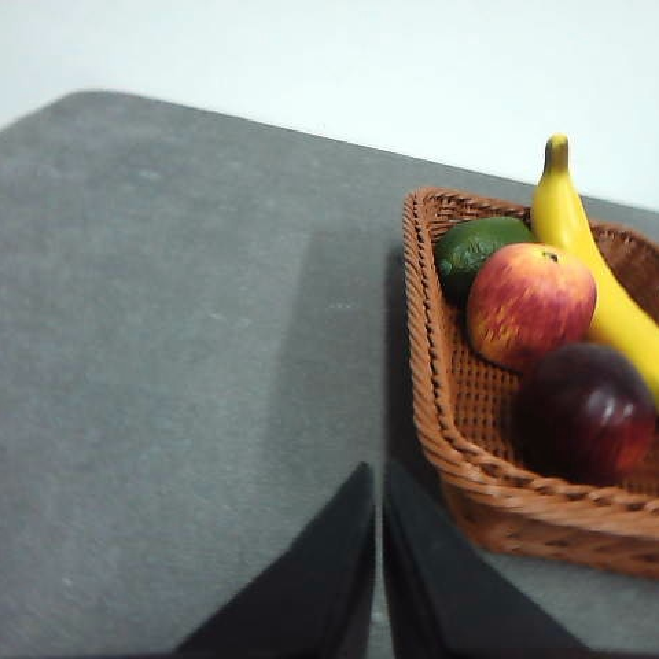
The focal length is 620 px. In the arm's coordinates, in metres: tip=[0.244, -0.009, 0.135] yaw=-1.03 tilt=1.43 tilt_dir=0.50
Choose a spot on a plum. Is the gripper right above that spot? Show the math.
Plum: pixel (591, 412)
Spot straight below the gripper: below the image
Gap right in the image ≈ 0.106 m
Gap up in the image ≈ 0.123 m
Image right, in the arm's axes = (cos(yaw), sin(yaw)) = (cos(-1.03), sin(-1.03)) = (0.515, -0.857)
Image up, in the arm's axes = (-sin(yaw), cos(yaw)) = (0.857, 0.515)
Move = gap right × image right + gap up × image up = 0.106 × (0.515, -0.857) + 0.123 × (0.857, 0.515) = (0.160, -0.027) m
New position = tip + move = (0.244, -0.009) + (0.160, -0.027) = (0.404, -0.036) m
Distance to move = √(0.160² + (-0.027)²) = 0.162 m
Lined up (within 0.02 m)? 0.162 ≥ 0.02, so no
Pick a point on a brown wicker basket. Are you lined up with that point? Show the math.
Brown wicker basket: pixel (479, 468)
Spot straight below the gripper: below the image
Gap right in the image ≈ 0.047 m
Gap up in the image ≈ 0.073 m
Image right, in the arm's axes = (cos(yaw), sin(yaw)) = (cos(-1.03), sin(-1.03)) = (0.515, -0.857)
Image up, in the arm's axes = (-sin(yaw), cos(yaw)) = (0.857, 0.515)
Move = gap right × image right + gap up × image up = 0.047 × (0.515, -0.857) + 0.073 × (0.857, 0.515) = (0.087, -0.003) m
New position = tip + move = (0.244, -0.009) + (0.087, -0.003) = (0.331, -0.012) m
Distance to move = √(0.087² + (-0.003)²) = 0.087 m
Lined up (within 0.02 m)? 0.087 ≥ 0.02, so no
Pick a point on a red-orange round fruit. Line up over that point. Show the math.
Red-orange round fruit: pixel (529, 301)
Spot straight below the gripper: below the image
Gap right in the image ≈ 0.091 m
Gap up in the image ≈ 0.202 m
Image right, in the arm's axes = (cos(yaw), sin(yaw)) = (cos(-1.03), sin(-1.03)) = (0.515, -0.857)
Image up, in the arm's axes = (-sin(yaw), cos(yaw)) = (0.857, 0.515)
Move = gap right × image right + gap up × image up = 0.091 × (0.515, -0.857) + 0.202 × (0.857, 0.515) = (0.220, 0.026) m
New position = tip + move = (0.244, -0.009) + (0.220, 0.026) = (0.464, 0.017) m
Distance to move = √(0.220² + 0.026²) = 0.222 m
Lined up before the move (within 0.02 m)? 0.222 ≥ 0.02, so no
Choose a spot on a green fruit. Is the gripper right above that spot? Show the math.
Green fruit: pixel (472, 251)
Spot straight below the gripper: below the image
Gap right in the image ≈ 0.072 m
Gap up in the image ≈ 0.271 m
Image right, in the arm's axes = (cos(yaw), sin(yaw)) = (cos(-1.03), sin(-1.03)) = (0.515, -0.857)
Image up, in the arm's axes = (-sin(yaw), cos(yaw)) = (0.857, 0.515)
Move = gap right × image right + gap up × image up = 0.072 × (0.515, -0.857) + 0.271 × (0.857, 0.515) = (0.269, 0.078) m
New position = tip + move = (0.244, -0.009) + (0.269, 0.078) = (0.513, 0.069) m
Distance to move = √(0.269² + 0.078²) = 0.280 m
Lined up (within 0.02 m)? 0.280 ≥ 0.02, so no
